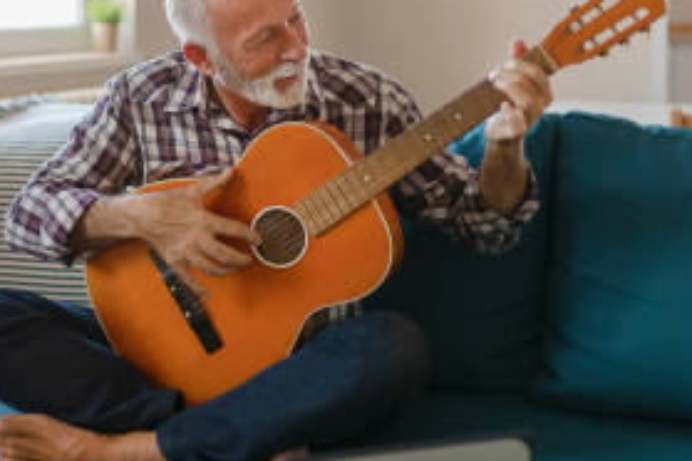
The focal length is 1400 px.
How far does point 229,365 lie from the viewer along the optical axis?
6.39ft

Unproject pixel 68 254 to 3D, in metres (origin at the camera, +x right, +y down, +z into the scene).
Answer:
(-0.41, 0.04, 2.06)

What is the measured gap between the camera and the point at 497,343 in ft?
7.16

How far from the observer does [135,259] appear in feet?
6.65

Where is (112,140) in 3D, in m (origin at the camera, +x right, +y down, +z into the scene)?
(-0.36, -0.14, 2.17)

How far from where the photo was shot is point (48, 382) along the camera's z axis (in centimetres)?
195

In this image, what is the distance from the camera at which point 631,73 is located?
568cm

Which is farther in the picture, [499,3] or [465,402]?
[499,3]

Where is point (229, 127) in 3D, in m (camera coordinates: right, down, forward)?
(-0.18, -0.16, 2.11)

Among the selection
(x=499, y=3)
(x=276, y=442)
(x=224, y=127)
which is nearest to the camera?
(x=276, y=442)

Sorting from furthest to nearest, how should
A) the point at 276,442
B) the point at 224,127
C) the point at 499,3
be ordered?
the point at 499,3, the point at 224,127, the point at 276,442

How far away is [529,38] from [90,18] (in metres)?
2.10

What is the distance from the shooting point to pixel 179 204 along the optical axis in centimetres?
195

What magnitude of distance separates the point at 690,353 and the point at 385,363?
0.47 meters

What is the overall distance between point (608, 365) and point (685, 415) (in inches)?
4.8

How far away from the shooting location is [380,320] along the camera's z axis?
1899 mm

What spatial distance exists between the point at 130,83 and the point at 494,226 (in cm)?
61

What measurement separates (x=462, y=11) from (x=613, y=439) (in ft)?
13.0

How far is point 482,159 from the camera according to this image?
85.7 inches

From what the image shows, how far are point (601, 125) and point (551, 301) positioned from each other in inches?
11.0

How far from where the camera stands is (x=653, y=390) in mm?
2033

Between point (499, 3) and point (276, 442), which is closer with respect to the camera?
point (276, 442)
